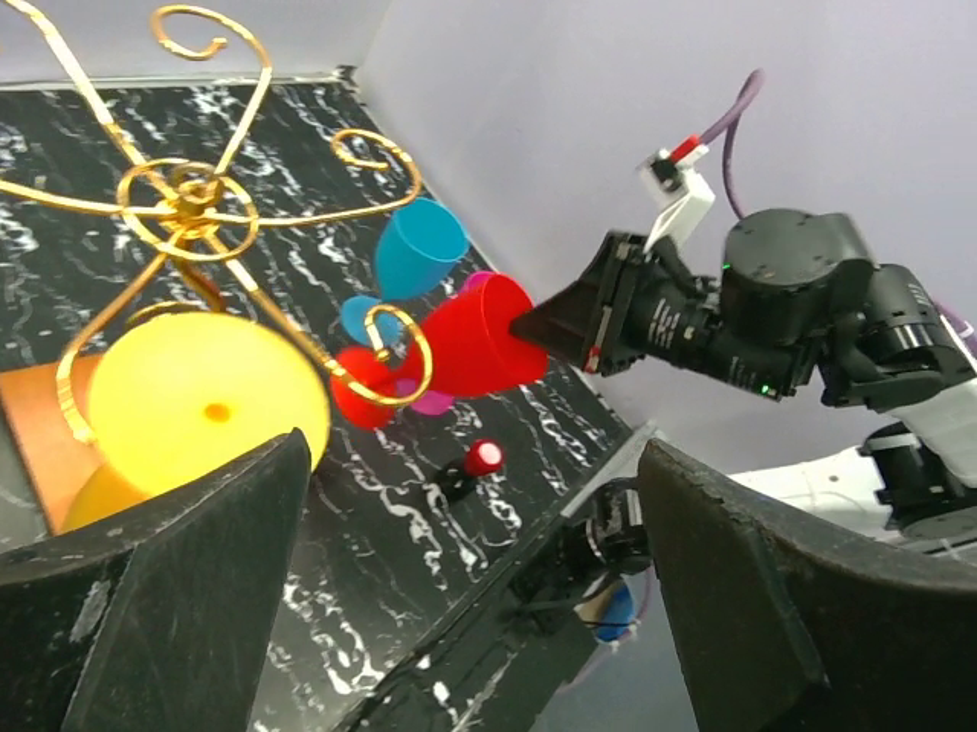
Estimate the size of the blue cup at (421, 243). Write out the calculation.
Real size ~ 10.7 cm
Opposite edges: (379, 286), (451, 213)
Size in the image = sqrt((451 - 379)**2 + (286 - 213)**2) = 103 px
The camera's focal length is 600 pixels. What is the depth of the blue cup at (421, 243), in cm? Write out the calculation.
Depth = focal length * real size / size in the image = 600 * 10.7 / 103 = 62.3 cm
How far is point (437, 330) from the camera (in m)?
0.446
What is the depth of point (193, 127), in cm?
72.5
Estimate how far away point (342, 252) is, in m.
0.749
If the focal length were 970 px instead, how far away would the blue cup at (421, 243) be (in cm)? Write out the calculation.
Depth = focal length * real size / size in the image = 970 * 10.7 / 103 = 100.8 cm
